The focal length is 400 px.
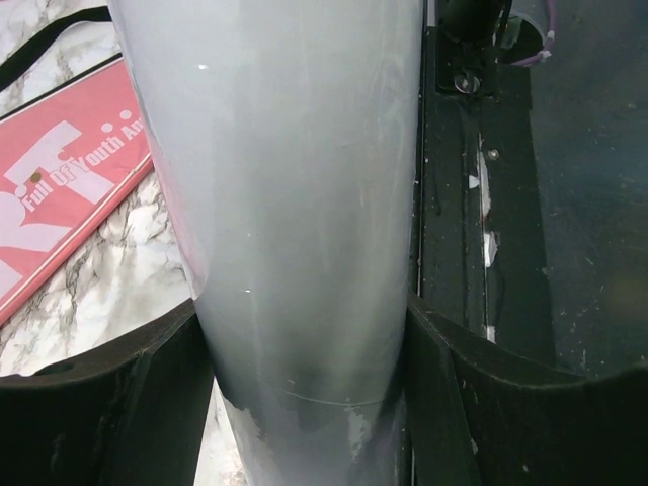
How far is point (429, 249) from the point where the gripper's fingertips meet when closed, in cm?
27.2

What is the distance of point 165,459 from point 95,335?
1.020 ft

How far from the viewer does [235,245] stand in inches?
3.24

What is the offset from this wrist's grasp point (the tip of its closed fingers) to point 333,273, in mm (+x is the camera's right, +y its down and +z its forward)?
(8, -13, -63)

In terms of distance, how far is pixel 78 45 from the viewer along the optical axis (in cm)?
47.8

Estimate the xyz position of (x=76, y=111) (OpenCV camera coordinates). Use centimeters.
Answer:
(-27.1, -14.7, 42.5)

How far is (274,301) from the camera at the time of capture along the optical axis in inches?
3.46

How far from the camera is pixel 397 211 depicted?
0.090 m

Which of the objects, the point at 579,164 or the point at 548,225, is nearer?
the point at 548,225

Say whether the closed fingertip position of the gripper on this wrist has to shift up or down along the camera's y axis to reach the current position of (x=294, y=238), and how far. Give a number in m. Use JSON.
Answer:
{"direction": "up", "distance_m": 0.021}

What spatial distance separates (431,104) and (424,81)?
3.5cm

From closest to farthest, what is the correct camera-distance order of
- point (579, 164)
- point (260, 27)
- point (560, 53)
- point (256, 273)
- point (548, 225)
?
point (260, 27) < point (256, 273) < point (548, 225) < point (579, 164) < point (560, 53)

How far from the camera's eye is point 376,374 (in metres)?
0.106

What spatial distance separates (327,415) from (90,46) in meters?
0.555

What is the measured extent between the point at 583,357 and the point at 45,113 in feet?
1.947

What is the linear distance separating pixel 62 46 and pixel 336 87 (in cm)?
56.5

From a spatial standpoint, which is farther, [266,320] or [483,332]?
[483,332]

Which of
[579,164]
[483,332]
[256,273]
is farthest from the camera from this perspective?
[579,164]

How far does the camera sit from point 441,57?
0.481 m

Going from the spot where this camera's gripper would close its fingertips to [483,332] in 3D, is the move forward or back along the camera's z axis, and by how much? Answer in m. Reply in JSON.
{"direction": "forward", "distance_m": 0.216}

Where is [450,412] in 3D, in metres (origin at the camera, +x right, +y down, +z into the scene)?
(0.026, 0.034, 0.082)

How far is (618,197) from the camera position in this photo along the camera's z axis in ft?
1.383

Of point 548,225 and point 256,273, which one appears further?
point 548,225

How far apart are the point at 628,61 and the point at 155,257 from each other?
0.606 meters

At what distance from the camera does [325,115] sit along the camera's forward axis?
0.071m

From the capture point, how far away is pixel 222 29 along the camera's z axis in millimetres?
64

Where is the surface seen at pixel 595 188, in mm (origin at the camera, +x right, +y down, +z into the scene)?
(292, -64, 425)
